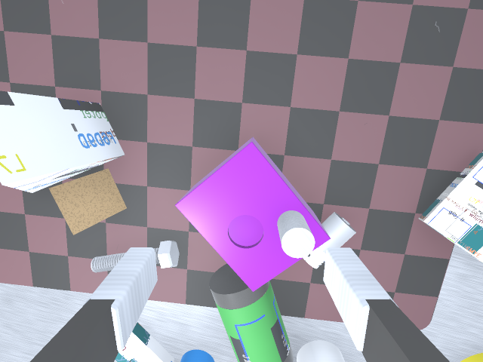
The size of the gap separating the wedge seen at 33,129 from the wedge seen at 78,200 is 0.5 cm.
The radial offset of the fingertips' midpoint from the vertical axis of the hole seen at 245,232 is 2.5 cm.
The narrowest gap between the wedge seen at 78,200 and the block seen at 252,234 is 7.4 cm.
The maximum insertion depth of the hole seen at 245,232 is 0.4 cm.
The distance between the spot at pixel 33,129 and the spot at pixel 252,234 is 15.9 cm.
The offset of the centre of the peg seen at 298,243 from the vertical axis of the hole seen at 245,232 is 3.5 cm.
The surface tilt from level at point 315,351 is 88 deg.
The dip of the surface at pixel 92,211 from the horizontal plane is 62 deg.
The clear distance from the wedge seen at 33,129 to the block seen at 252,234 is 7.2 cm.
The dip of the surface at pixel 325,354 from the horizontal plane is 88 deg.
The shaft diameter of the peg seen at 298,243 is 2.1 cm.
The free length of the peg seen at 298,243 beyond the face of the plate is 3.1 cm.
